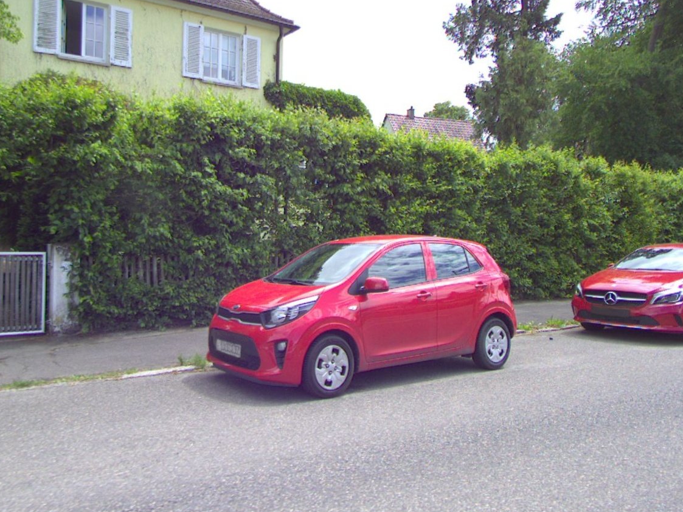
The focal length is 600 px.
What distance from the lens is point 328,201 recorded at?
11282mm

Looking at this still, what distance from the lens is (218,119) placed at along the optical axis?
9177 millimetres

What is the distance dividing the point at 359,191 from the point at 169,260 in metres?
3.66

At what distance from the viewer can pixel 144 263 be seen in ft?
28.3

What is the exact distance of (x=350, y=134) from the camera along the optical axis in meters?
10.8

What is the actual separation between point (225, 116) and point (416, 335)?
16.0ft

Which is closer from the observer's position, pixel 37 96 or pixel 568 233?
pixel 37 96

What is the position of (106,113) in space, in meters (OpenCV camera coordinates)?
(-3.35, -1.95, 8.12)

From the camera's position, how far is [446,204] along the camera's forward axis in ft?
42.7

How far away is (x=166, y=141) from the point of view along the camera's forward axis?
840cm

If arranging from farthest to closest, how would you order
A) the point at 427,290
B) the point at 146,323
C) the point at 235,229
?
the point at 235,229
the point at 146,323
the point at 427,290

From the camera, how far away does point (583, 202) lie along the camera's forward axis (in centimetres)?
1496

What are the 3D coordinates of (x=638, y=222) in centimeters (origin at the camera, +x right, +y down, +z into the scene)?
(742, -83, 1626)

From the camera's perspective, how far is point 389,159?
438 inches

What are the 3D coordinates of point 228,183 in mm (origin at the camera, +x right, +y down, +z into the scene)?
(-1835, -1120, 9523)

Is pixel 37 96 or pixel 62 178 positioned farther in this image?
pixel 62 178

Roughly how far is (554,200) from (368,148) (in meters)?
6.10

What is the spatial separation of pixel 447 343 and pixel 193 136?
4.99 m

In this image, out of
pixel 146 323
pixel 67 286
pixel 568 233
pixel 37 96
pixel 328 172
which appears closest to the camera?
pixel 37 96

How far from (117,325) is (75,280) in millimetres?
908

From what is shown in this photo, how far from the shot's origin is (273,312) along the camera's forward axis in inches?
224

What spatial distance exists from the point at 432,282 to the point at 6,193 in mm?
7058
